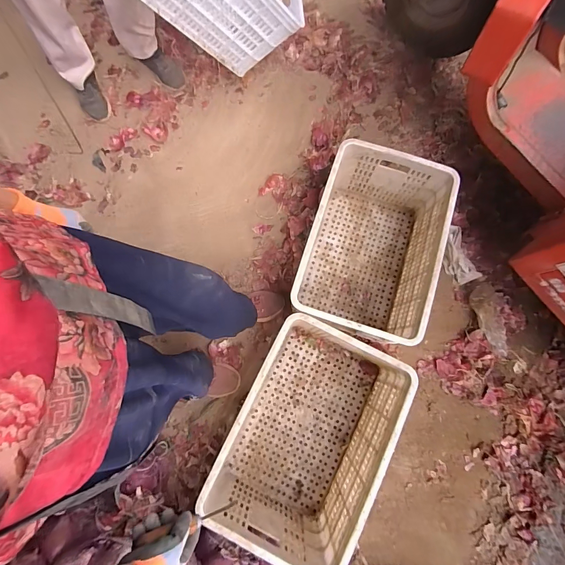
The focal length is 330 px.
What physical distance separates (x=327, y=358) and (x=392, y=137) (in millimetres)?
845

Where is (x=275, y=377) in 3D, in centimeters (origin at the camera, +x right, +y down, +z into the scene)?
(-2.2, 30.5, 107.8)

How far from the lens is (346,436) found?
1036 millimetres

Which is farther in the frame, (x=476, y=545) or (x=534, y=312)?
(x=534, y=312)

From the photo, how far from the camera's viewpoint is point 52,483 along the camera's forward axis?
298 mm

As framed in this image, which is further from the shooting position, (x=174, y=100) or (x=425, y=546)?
(x=174, y=100)

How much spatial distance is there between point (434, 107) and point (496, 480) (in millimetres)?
1279

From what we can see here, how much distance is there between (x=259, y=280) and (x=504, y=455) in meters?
0.929

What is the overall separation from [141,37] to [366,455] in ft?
5.038

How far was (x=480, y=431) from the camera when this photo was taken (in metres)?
1.025

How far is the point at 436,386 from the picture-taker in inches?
41.78

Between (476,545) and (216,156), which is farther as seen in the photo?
(216,156)

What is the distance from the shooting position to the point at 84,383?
0.302 m

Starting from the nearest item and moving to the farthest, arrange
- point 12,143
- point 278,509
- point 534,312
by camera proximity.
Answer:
point 278,509
point 534,312
point 12,143

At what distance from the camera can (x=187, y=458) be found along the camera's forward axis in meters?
1.036

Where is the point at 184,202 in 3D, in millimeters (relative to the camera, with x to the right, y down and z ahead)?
(-358, -294, 1217)

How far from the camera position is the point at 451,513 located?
0.990 m

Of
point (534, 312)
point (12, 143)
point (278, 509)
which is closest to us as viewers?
point (278, 509)

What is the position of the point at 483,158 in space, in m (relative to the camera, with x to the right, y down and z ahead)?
(0.721, -0.445, 1.165)

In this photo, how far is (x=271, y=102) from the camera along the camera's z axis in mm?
1294

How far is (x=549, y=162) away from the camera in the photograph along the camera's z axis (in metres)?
0.915

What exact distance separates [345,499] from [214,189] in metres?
1.054

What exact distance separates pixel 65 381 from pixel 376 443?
778mm
